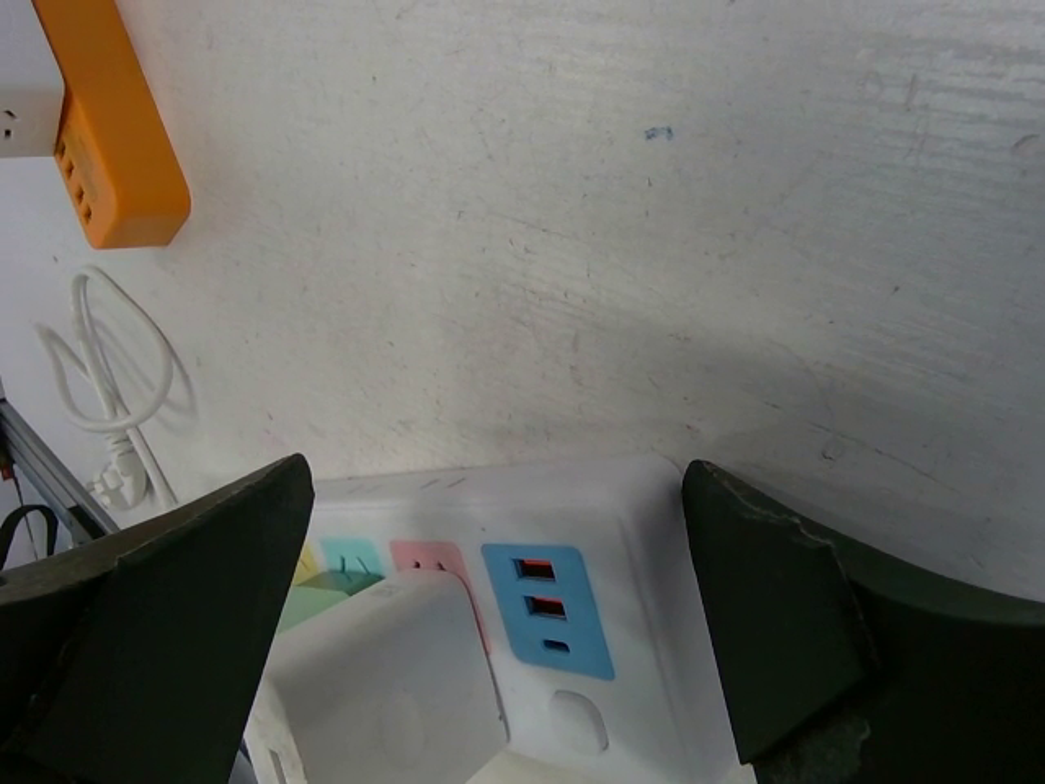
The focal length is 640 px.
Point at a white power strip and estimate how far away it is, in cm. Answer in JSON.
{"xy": [567, 554], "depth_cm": 15.3}
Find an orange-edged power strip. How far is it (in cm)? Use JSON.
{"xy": [124, 180], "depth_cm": 26.3}
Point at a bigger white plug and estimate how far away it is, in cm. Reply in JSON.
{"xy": [30, 77], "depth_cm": 24.4}
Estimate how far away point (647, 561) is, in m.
0.142
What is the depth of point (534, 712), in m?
0.177
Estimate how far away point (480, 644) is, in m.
0.182
